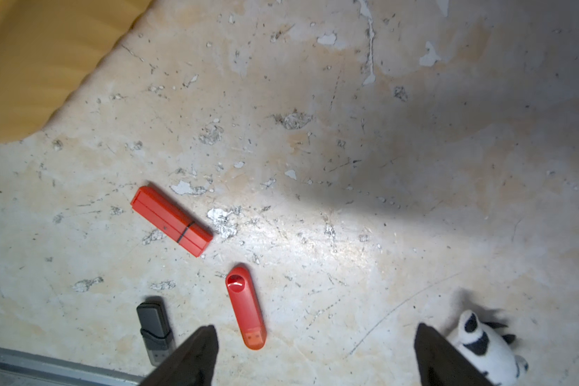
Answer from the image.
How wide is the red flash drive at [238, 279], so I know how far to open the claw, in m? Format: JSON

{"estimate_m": 0.019}

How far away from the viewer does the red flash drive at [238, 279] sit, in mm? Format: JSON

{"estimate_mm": 170}

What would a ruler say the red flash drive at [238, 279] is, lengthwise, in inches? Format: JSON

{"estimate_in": 2.6}

